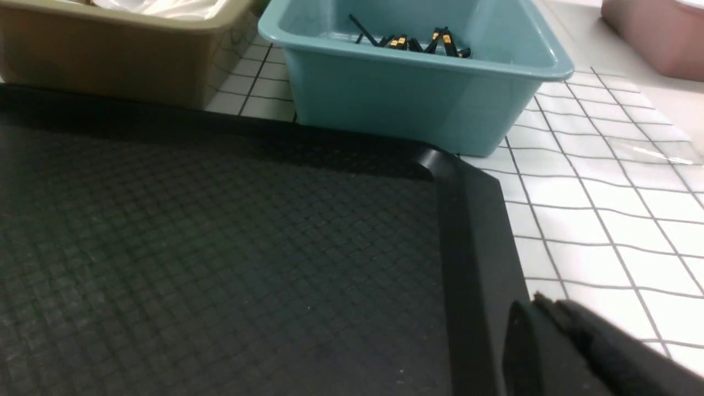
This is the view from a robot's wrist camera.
In camera coordinates, the pinkish tub seen at (654, 33) has a depth of 24.8 inches.
The estimated distance from the pinkish tub seen at (654, 33) to the blue tub seen at (412, 93) is 17.1 inches.
The actual distance between pixel (173, 48) and pixel (259, 226) is close to 6.0 inches.
From the viewpoint of this photo, the blue tub seen at (412, 93) is 15.0 inches away.
